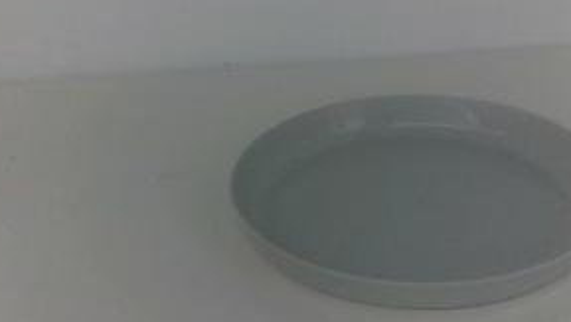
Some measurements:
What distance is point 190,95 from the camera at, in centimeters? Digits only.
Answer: 60.3
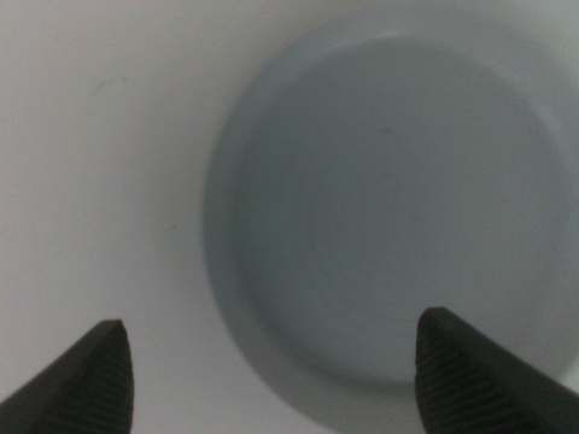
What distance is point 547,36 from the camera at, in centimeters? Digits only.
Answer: 25.8
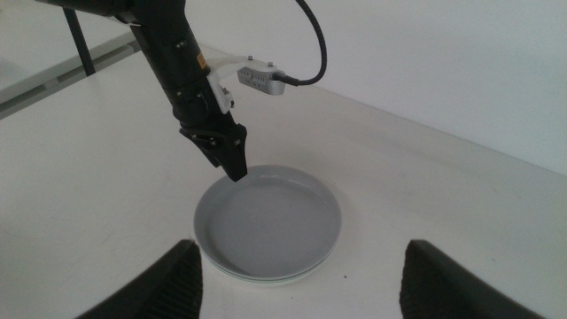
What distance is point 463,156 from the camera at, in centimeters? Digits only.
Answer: 62.9
